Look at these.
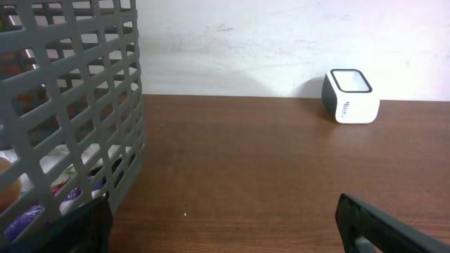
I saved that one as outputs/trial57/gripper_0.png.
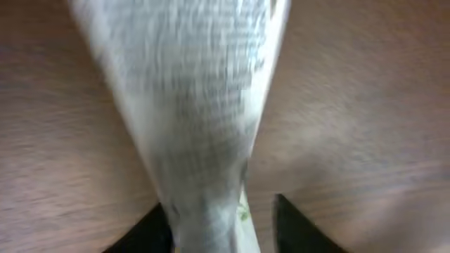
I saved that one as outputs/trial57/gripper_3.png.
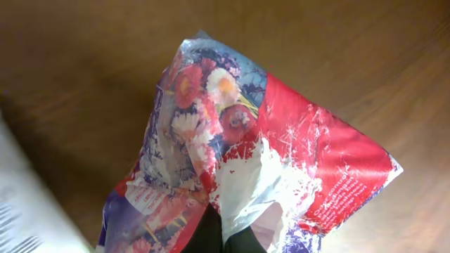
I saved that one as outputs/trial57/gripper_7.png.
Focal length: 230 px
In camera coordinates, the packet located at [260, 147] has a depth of 8.5 centimeters.
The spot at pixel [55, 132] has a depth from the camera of 17.2 centimeters.
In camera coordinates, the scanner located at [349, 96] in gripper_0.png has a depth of 47.7 centimeters.
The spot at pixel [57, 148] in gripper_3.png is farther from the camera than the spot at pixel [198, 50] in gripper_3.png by 3.3 centimeters.
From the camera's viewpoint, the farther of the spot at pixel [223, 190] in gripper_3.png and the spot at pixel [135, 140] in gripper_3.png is the spot at pixel [135, 140] in gripper_3.png.
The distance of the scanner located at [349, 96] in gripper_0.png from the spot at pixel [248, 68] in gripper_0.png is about 25.0 centimeters.
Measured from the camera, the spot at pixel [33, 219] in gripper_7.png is 14.1 centimeters away.
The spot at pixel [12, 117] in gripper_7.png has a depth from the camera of 16.2 centimeters.
